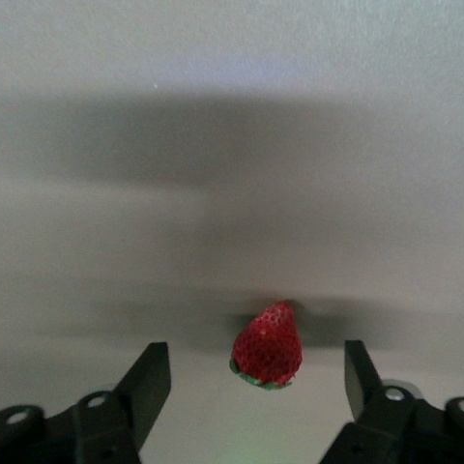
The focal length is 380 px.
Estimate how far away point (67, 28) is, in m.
0.126
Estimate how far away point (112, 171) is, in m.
0.146
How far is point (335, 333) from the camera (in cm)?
17.4
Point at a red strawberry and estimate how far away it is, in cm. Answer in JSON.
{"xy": [267, 357], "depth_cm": 15.4}
